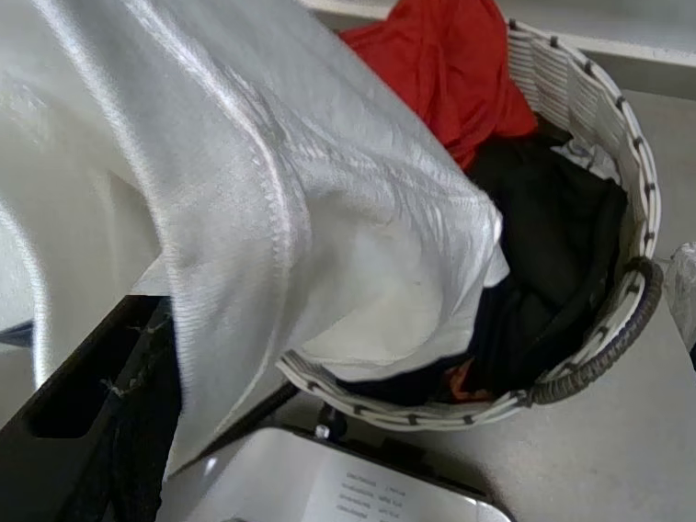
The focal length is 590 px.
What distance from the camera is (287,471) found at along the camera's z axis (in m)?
0.553

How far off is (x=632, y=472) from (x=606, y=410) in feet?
0.266

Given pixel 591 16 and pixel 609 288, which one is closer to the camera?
pixel 609 288

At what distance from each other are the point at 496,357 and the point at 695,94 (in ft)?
1.861

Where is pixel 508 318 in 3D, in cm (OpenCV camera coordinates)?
(12.7, 4.5, 45.9)

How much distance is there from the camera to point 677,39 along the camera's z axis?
2.348ft

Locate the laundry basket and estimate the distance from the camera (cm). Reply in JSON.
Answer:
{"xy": [640, 169], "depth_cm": 45.9}

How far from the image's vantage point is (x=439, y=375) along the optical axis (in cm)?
52.1

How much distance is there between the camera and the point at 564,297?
0.441 metres

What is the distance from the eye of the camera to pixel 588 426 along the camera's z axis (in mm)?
733

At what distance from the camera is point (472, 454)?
2.484ft

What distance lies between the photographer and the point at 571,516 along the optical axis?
712 millimetres

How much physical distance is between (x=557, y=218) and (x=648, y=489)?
1.446 ft

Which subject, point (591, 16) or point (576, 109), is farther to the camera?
point (591, 16)

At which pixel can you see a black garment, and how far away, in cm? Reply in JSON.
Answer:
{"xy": [557, 222], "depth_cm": 46.7}

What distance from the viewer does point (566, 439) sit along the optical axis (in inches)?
28.94

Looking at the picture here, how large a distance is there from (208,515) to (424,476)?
207mm

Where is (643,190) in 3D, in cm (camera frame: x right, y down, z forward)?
(23.3, -5.5, 45.4)
